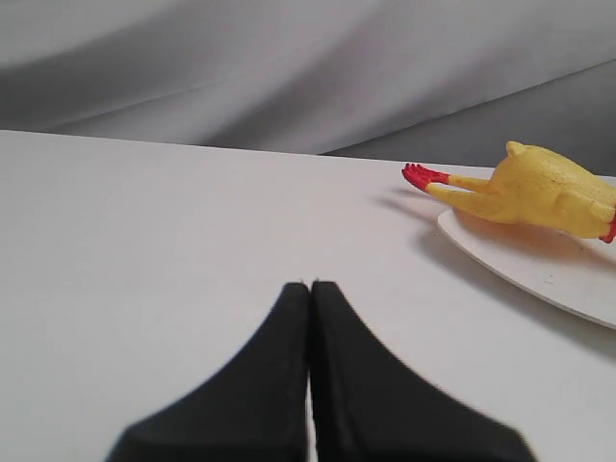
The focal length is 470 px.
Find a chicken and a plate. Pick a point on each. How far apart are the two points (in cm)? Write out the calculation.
Chicken: pixel (540, 188), depth ~ 43.4 cm
Plate: pixel (565, 269), depth ~ 43.7 cm
Offset in the image plane ~ 7.8 cm
Depth offset = 43.7 - 43.4 = 0.3 cm
Distance = sqrt(offset in the image plane**2 + depth offset**2) = sqrt(7.8**2 + 0.3**2) = 7.8 cm
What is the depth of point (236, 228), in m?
0.46
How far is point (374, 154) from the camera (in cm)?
83.2
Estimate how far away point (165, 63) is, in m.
0.74
